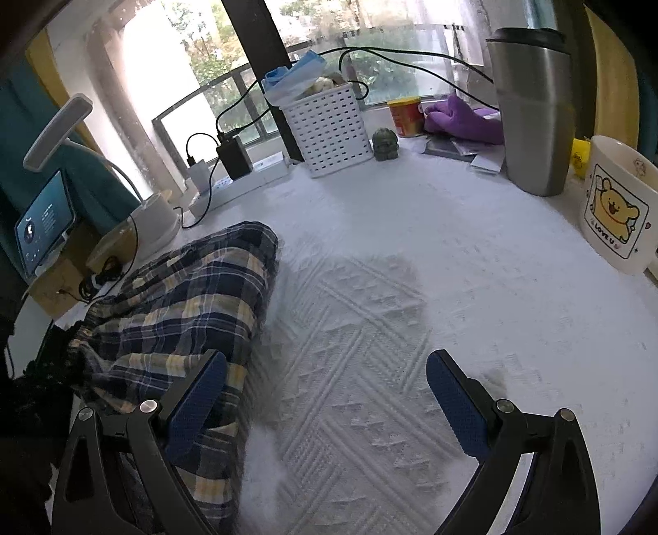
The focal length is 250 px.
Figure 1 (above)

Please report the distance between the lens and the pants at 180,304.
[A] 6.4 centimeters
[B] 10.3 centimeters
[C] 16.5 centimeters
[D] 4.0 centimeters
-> C
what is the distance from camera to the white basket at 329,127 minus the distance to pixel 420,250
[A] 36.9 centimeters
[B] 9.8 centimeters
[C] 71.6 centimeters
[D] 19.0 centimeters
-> B
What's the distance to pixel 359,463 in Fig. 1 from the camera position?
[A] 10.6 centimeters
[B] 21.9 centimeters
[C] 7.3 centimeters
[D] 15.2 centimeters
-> A
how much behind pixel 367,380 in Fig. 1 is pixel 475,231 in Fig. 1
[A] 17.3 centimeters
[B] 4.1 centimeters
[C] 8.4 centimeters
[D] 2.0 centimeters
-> B
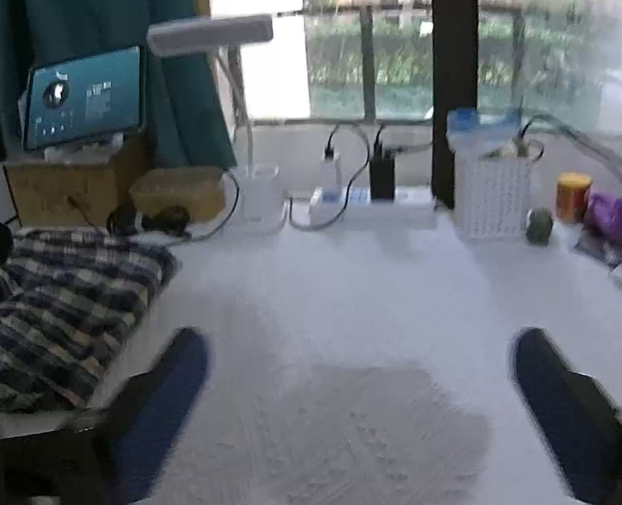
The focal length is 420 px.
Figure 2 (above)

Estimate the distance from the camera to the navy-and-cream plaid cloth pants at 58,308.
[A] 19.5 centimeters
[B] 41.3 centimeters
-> B
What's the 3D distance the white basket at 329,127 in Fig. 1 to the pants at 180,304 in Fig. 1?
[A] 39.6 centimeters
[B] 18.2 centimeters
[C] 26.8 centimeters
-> C
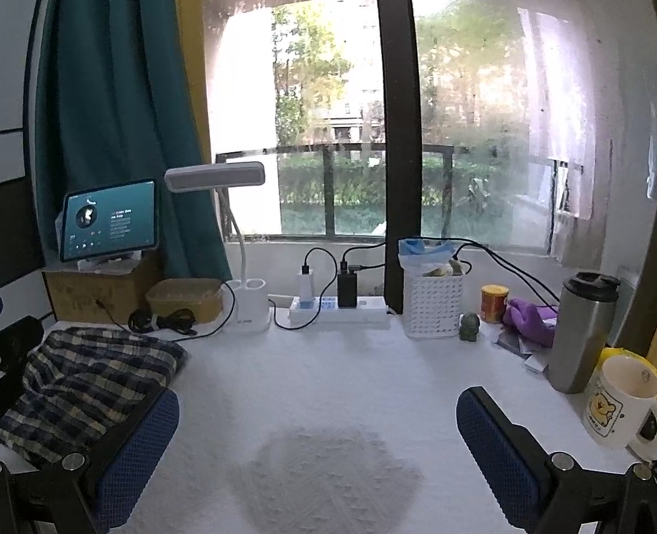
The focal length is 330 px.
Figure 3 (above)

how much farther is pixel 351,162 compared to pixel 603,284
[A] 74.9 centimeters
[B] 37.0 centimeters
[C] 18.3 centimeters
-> B
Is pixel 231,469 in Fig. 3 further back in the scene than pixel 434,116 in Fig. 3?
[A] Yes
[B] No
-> B
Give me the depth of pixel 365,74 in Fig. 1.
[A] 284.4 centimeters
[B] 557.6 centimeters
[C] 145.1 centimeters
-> C
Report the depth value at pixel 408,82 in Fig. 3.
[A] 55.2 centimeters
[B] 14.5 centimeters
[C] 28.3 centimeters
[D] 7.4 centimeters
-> A
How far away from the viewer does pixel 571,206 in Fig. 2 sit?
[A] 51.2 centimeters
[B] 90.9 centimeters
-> A
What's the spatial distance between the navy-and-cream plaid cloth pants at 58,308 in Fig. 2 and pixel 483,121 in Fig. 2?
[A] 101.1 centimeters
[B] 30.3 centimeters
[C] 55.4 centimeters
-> C
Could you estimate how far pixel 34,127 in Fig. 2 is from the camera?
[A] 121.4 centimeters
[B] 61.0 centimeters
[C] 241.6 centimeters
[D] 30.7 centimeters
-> B
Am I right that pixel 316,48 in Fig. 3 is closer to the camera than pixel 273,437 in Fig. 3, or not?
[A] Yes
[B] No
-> B
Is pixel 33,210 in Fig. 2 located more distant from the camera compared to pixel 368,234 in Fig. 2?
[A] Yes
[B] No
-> A
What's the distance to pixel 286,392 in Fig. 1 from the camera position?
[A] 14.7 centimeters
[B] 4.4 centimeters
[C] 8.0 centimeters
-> A
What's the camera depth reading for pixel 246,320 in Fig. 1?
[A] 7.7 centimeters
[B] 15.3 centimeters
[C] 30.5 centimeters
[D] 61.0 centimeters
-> B
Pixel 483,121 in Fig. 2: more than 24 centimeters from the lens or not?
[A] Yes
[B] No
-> A
